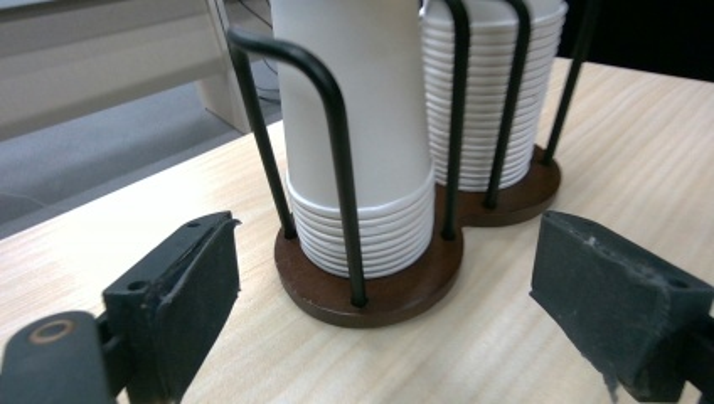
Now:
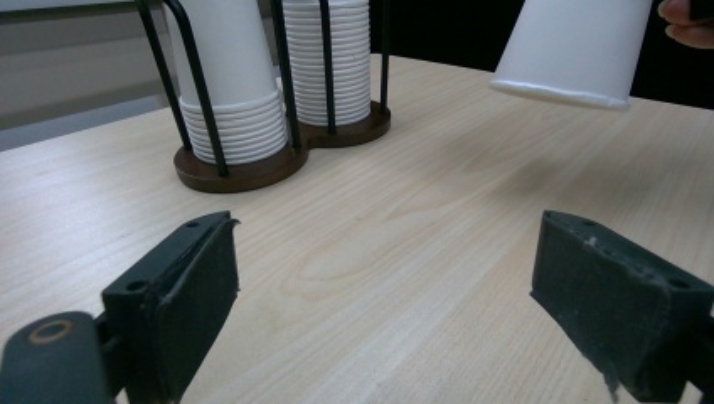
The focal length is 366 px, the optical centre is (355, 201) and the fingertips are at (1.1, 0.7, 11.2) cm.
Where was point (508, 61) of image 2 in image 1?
out of view
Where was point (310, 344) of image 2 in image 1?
out of view
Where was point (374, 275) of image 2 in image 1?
out of view
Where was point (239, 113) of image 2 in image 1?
[387, 216]
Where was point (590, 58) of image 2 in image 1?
out of view
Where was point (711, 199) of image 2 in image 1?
out of view
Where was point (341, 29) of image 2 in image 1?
[534, 59]
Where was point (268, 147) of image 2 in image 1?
[416, 250]
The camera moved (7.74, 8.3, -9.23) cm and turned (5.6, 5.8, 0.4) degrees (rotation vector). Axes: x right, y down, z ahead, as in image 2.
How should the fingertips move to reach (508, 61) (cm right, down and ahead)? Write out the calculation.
Match in image 1: out of view, so can't triangulate
Depth ≈ 21.3 cm
Right of the camera = (x − centre x) × depth / focal length = (508 − 355) × 21.3 / 366 = 8.9 cm
Down from the camera = (y − centre y) × depth / focal length = (61 − 201) × 21.3 / 366 = -8.1 cm
Offset = (right, down, depth) − fingertips = (8.9, -8.1, 21.3) − (1.1, 0.7, 11.2) = (7.8, -8.8, 10.1) cm
If I closed now, would that point be between the fingertips? no
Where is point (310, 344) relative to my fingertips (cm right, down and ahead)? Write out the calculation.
Match in image 1: out of view, so can't triangulate
Depth ≈ 15.5 cm
Right of the camera = (x − centre x) × depth / focal length = (310 − 355) × 15.5 / 366 = -1.9 cm
Down from the camera = (y − centre y) × depth / focal length = (344 − 201) × 15.5 / 366 = 6.1 cm
Offset = (right, down, depth) − fingertips = (-1.9, 6.1, 15.5) − (1.1, 0.7, 11.2) = (-3.0, 5.4, 4.3) cm
If I closed now, would that point be between the fingertips? no
